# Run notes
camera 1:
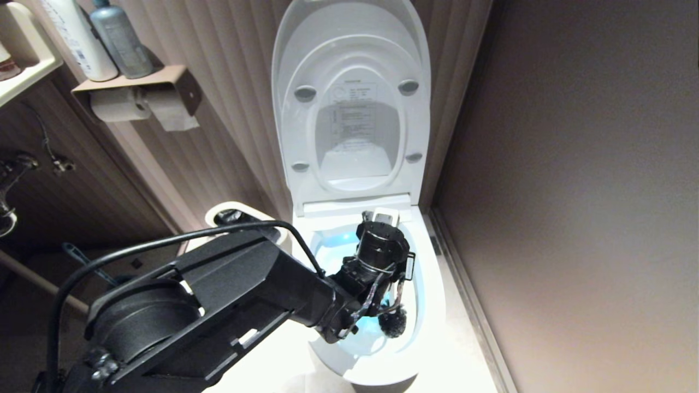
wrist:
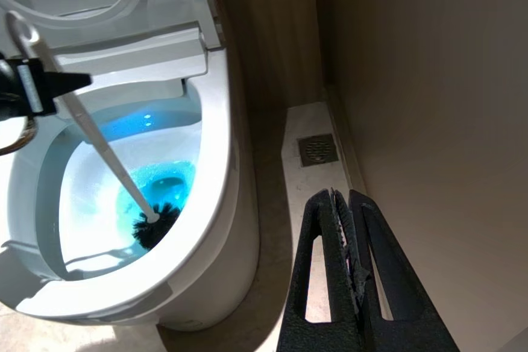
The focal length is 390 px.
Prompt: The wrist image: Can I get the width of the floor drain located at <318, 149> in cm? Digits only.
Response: 10.1

